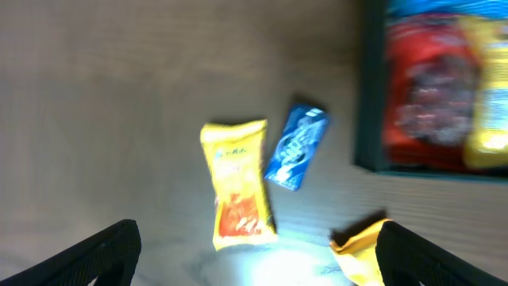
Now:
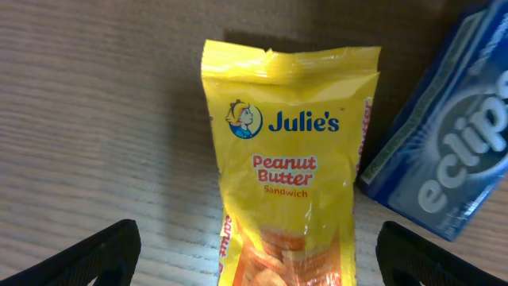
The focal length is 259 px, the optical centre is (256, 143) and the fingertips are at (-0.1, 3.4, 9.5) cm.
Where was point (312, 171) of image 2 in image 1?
[241, 168]
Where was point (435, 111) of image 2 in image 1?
[277, 144]
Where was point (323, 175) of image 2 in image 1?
[243, 171]
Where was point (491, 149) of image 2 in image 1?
[297, 155]
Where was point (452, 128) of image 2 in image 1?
[283, 149]
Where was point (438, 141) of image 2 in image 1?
[279, 154]
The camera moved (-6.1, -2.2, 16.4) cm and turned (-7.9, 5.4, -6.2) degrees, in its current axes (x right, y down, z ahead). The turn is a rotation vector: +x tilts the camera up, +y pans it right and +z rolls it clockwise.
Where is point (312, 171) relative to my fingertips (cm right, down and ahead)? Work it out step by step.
Match in image 1: (241, 168)
Lens distortion: small
Without the rotation = (241, 168) rotated by (7.9, -5.4, 6.2) degrees = (216, 129)
Shift in x = 216 - 312 = -96 px
Pixels from centre = 216 - 256 = -40 px
Depth = (focal length * move right - pixels from centre * move ahead) / shift = (259 * (-6.1) - (-40) * 16.4) / (-96) = (-1579.9 - (-656)) / (-96) = -923.9 / (-96) = 9.6 cm
Right of the camera = (x - centre x) * depth / focal length = (312 - 256) * 9.6 / 259 = 2.1 cm
Down from the camera = (y - centre y) * depth / focal length = (171 - 143) * 9.6 / 259 = 1.0 cm
From the fingertips = (right, down, depth) - fingertips = (2.1, 1.0, 9.6) - (-0.1, 3.4, 9.5) = (2.2, -2.4, 0.1) cm
Between the fingers? no
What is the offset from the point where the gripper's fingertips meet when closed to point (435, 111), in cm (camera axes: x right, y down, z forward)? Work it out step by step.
Match in image 1: (277, 144)
Lens distortion: small
Without the rotation = (277, 144) rotated by (7.9, -5.4, 6.2) degrees = (254, 109)
Shift in x = 254 - 435 = -181 px
Pixels from centre = 254 - 256 = -2 px
Depth = (focal length * move right - pixels from centre * move ahead) / shift = (259 * (-6.1) - (-2) * 16.4) / (-181) = (-1579.9 - (-32.8)) / (-181) = -1547.1 / (-181) = 8.5 cm
Right of the camera = (x - centre x) * depth / focal length = (435 - 256) * 8.5 / 259 = 5.9 cm
Down from the camera = (y - centre y) * depth / focal length = (111 - 143) * 8.5 / 259 = -1.1 cm
From the fingertips = (right, down, depth) - fingertips = (5.9, -1.1, 8.5) - (-0.1, 3.4, 9.5) = (6.0, -4.5, -1.0) cm
Between the fingers? no
